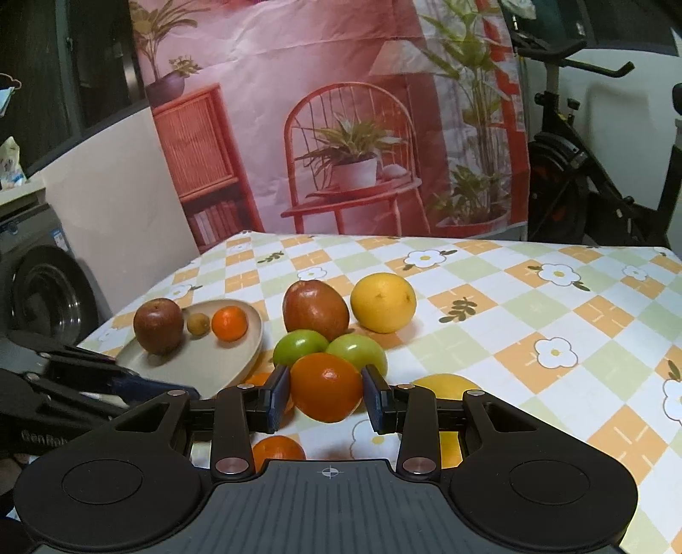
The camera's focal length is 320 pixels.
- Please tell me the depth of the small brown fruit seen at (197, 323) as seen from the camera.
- 0.351 m
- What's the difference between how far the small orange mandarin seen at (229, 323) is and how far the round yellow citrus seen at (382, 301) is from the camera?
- 0.058 m
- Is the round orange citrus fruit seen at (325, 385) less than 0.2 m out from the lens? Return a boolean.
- true
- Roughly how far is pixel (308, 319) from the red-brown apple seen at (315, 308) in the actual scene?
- 0.011 m
